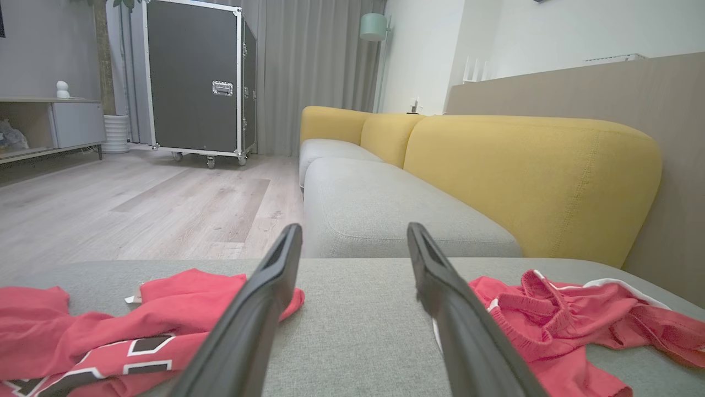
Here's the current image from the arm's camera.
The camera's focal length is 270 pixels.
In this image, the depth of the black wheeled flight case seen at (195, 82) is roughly 84 inches.
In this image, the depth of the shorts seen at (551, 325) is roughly 10 inches.
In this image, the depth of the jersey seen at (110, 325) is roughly 8 inches.
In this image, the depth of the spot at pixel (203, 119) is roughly 88 inches.
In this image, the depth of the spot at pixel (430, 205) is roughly 32 inches.
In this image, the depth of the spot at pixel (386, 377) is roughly 9 inches.
